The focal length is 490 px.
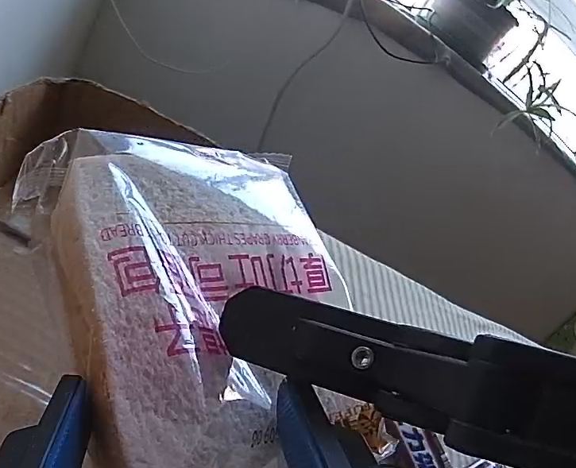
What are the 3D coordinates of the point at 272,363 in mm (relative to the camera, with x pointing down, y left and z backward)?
(28, 3, -104)

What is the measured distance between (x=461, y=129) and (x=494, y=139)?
0.068m

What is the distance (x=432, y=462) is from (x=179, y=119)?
584mm

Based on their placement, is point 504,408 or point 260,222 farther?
point 260,222

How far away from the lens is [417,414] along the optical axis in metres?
0.081

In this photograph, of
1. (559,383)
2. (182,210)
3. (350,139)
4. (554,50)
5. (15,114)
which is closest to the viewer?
(559,383)

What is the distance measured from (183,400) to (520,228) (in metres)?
0.893

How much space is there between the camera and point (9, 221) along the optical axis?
22.5cm

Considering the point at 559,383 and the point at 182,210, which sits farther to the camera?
the point at 182,210

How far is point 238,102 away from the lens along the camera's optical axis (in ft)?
2.261

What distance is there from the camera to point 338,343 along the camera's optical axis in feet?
0.308

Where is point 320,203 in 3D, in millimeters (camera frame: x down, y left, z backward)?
(-49, -53, -793)

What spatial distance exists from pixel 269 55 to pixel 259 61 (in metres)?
0.017

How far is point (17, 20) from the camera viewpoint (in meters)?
0.322

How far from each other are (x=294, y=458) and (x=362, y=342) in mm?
28

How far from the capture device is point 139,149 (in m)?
0.140

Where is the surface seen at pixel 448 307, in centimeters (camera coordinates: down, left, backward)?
(6.9, -16.1, -46.5)

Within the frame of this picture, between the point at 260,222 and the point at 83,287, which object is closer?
the point at 83,287

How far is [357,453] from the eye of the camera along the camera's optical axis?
8.7 centimetres

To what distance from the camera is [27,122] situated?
9.62 inches

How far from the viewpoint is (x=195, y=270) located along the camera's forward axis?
12.3 centimetres

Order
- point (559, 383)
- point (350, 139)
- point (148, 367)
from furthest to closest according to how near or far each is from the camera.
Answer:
1. point (350, 139)
2. point (148, 367)
3. point (559, 383)

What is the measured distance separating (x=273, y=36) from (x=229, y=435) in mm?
621
